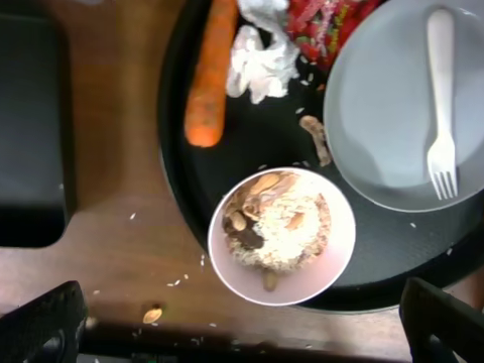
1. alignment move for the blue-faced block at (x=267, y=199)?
not visible
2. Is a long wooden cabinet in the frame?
no
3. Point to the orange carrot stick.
(x=207, y=76)
